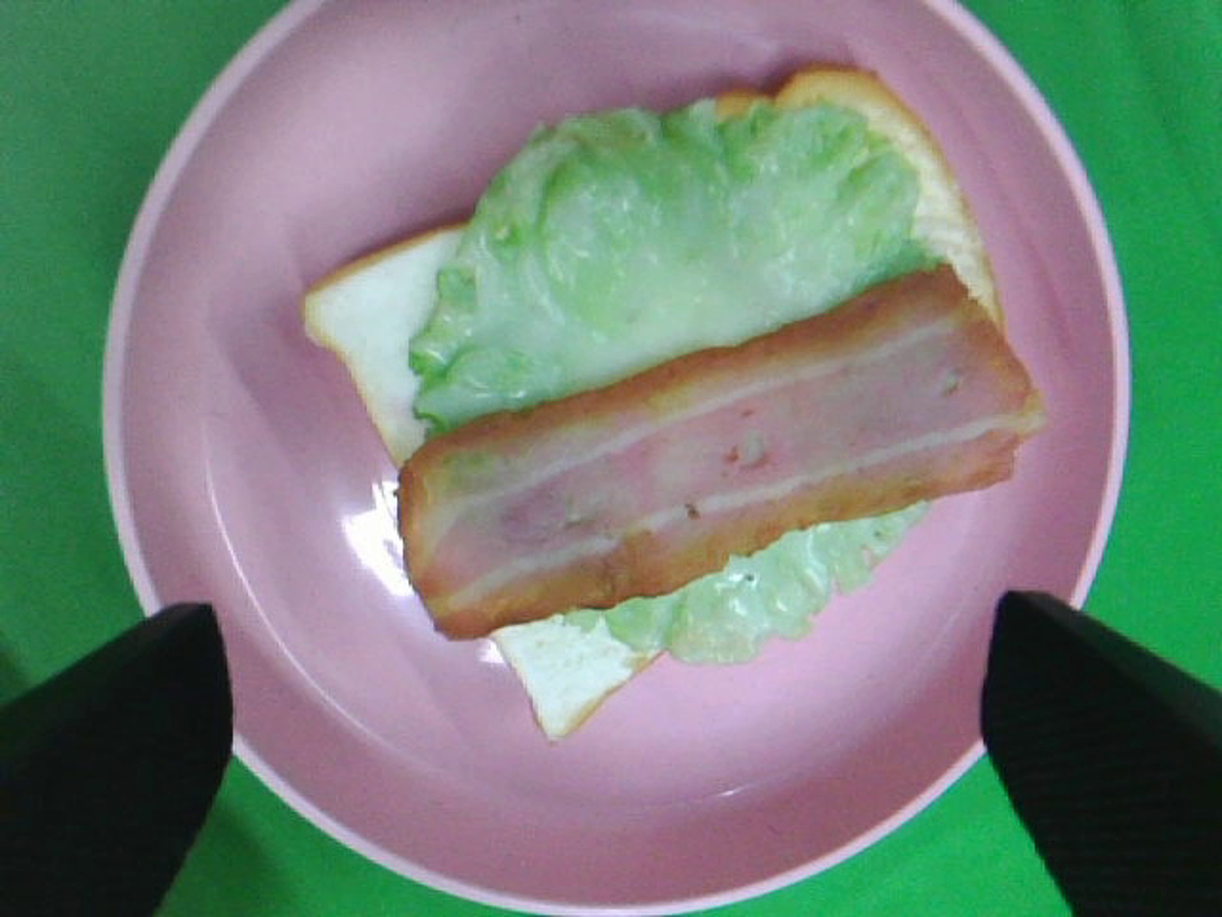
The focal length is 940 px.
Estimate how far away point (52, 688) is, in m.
0.09
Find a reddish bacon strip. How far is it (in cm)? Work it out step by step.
Location: (617, 491)
Opposite edges: (408, 560), (1017, 358)
Size in pixels = √((1017 − 408)² + (560 − 358)²) = 642 px
Actual size ≈ 13.2 cm
Distance from the camera = focal length × actual size / size in pixels = 940 × 13.2 / 642 = 19.3 cm
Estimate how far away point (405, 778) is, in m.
0.21
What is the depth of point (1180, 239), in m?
0.23
